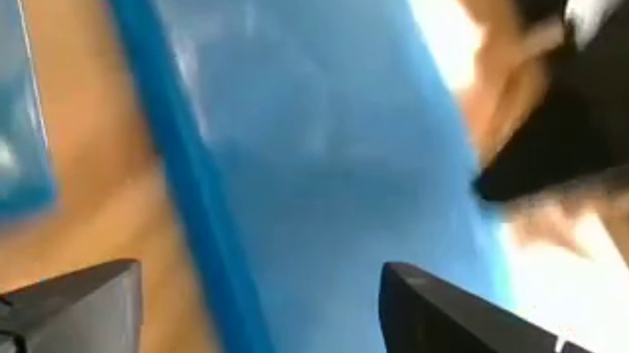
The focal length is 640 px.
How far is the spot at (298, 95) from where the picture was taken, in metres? 0.176 metres.
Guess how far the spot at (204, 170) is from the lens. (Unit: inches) 5.6 inches.
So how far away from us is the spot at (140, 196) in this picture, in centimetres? 13.3 centimetres.
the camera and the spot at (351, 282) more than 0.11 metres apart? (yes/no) Yes.
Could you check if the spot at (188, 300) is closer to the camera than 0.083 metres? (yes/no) No.
